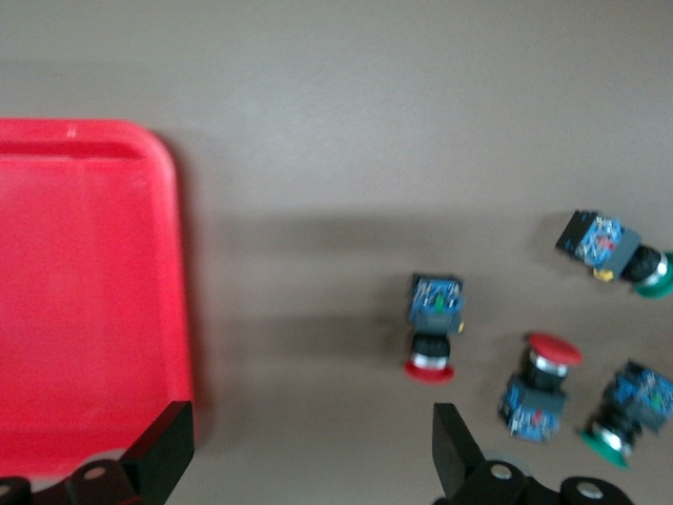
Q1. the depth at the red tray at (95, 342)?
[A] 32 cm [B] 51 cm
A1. A

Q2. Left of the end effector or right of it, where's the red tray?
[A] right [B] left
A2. B

